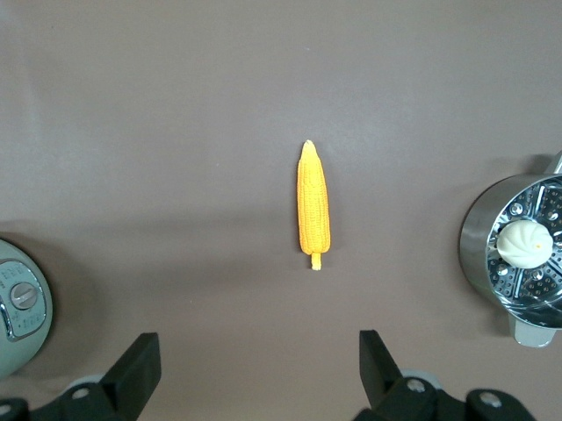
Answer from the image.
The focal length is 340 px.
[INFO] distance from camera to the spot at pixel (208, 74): 54.0 cm.
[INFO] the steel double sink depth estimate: Steel double sink not found.
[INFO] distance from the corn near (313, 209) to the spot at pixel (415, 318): 27.3 cm.
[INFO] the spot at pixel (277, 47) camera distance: 53.4 cm.
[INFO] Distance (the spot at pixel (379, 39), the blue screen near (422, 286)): Not found.
